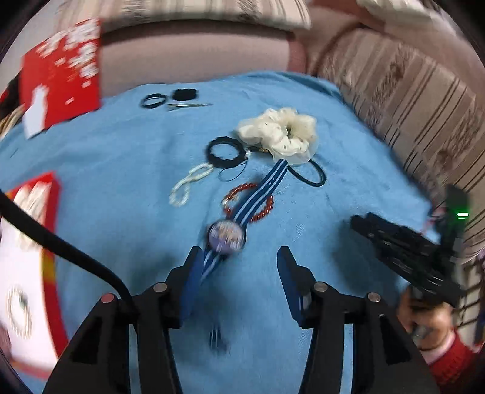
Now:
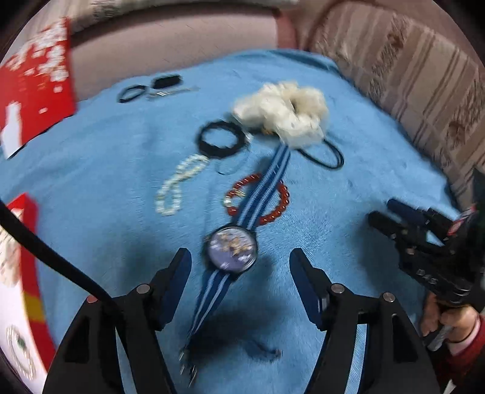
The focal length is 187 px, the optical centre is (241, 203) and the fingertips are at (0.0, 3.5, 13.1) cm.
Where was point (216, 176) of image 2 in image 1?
[218, 182]
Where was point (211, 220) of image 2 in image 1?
[211, 214]
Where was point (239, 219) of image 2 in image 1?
[234, 216]
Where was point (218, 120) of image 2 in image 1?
[225, 136]
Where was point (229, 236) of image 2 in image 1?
[224, 227]
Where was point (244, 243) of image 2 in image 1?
[235, 233]
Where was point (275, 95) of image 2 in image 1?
[273, 119]
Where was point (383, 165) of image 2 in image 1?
[365, 186]
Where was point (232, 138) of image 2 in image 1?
[234, 153]
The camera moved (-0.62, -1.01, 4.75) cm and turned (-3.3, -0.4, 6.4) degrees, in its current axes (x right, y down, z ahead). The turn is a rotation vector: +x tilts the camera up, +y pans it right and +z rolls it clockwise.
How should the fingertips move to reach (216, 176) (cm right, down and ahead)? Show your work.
Match in image 1: (218, 182)
Lens distortion: small
Corrected for the turn = (218, 182) rotated by (3.3, 0.4, -6.4) degrees = (216, 174)
Shift in y = 174 - 176 = -2 px, too small to triangulate
Estimated depth ~ 17.8 cm
Right of the camera = (x - centre x) * depth / focal length = (216 - 241) * 17.8 / 187 = -2.4 cm
Down from the camera = (y - centre y) * depth / focal length = (176 - 203) * 17.8 / 187 = -2.6 cm
Offset = (right, down, depth) - fingertips = (-2.4, -2.6, 17.8) - (0.0, 3.5, 13.1) = (-2.4, -6.1, 4.7) cm
If I closed now, would that point be between the fingertips? no
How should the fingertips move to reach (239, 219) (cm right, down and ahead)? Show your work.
Match in image 1: (234, 216)
Lens distortion: small
Corrected for the turn = (234, 216) rotated by (3.3, 0.4, -6.4) degrees = (236, 206)
Shift in y = 206 - 219 = -13 px
Pixels from centre = 206 - 203 = 3 px
Depth = (focal length * move down - pixels from centre * move ahead) / shift = (187 * (-1.01) - 3 * 4.75) / (-13) = (-188.87 - 14.25) / (-13) = -203.12 / (-13) = 15.6 cm
Right of the camera = (x - centre x) * depth / focal length = (239 - 241) * 15.6 / 187 = -0.2 cm
Down from the camera = (y - centre y) * depth / focal length = (219 - 203) * 15.6 / 187 = 1.3 cm
Offset = (right, down, depth) - fingertips = (-0.2, 1.3, 15.6) - (0.0, 3.5, 13.1) = (-0.2, -2.2, 2.5) cm
If I closed now, would that point be between the fingertips? no
